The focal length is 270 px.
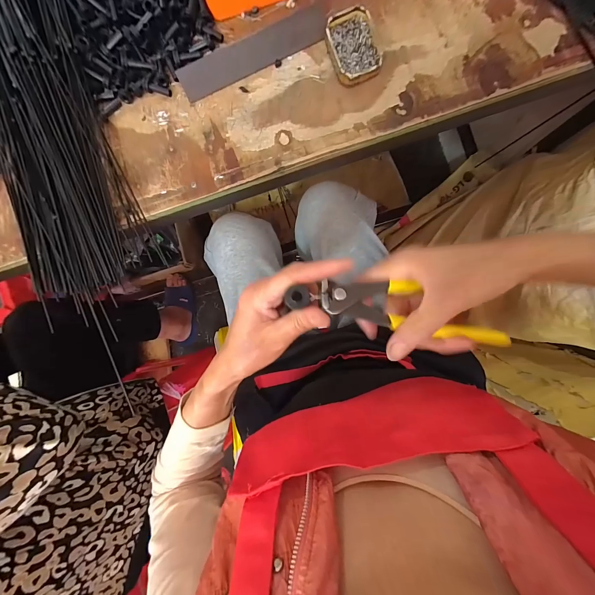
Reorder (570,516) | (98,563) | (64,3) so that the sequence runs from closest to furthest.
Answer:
(570,516)
(64,3)
(98,563)

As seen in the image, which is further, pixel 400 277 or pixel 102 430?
pixel 102 430

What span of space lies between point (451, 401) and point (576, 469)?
3.30 inches

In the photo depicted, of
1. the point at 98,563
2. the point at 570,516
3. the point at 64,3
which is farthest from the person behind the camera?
the point at 98,563

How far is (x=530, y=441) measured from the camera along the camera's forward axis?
18.8 centimetres

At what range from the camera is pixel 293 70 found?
0.39m

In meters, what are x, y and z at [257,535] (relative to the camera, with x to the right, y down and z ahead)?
(-0.027, 0.165, 0.190)

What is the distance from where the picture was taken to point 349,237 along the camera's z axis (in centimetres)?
45.4

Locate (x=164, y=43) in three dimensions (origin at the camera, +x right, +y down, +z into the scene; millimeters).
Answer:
(-192, -367, 396)

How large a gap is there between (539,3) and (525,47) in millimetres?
54

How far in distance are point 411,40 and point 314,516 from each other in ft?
1.82

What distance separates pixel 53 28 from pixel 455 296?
1.983ft

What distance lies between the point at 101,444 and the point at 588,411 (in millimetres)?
894

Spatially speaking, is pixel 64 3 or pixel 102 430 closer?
pixel 64 3

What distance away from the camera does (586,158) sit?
0.44 meters

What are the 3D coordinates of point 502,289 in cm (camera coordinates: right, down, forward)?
(15.4, -0.6, 20.6)

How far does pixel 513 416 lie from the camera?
214 mm

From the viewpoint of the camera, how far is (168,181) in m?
0.41

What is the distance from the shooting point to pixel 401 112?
37.5 cm

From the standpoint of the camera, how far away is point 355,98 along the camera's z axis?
383 mm

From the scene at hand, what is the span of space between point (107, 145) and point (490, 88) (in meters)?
0.54

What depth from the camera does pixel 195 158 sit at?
0.40 meters

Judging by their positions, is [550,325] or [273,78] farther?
[550,325]
